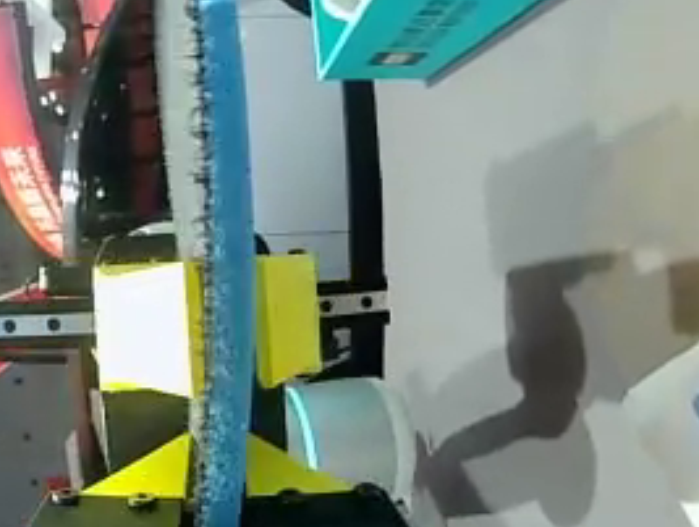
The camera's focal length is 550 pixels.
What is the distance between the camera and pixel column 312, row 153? 264.2 centimeters
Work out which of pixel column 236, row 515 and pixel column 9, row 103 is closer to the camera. pixel column 236, row 515
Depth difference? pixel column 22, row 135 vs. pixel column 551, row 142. 451.4 centimeters
